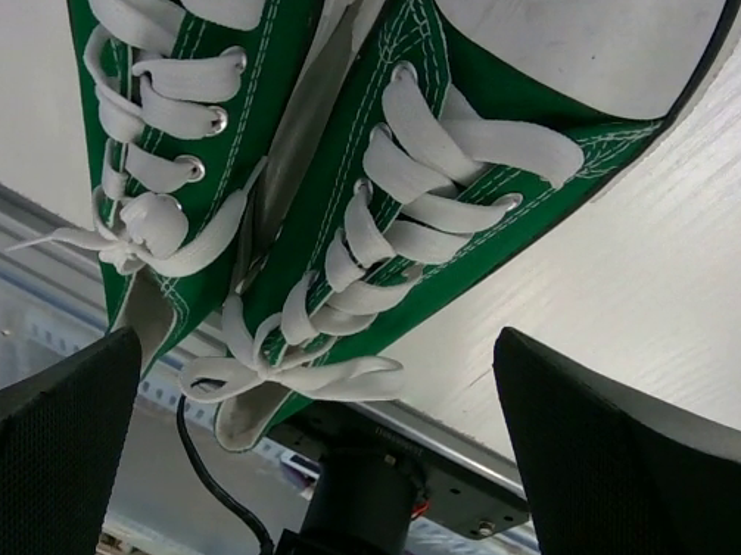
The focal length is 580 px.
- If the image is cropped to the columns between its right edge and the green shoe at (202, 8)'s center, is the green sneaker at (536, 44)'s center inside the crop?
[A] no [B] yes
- B
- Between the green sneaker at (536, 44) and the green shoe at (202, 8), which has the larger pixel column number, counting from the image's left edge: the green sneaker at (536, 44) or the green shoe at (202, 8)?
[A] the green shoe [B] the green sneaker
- B
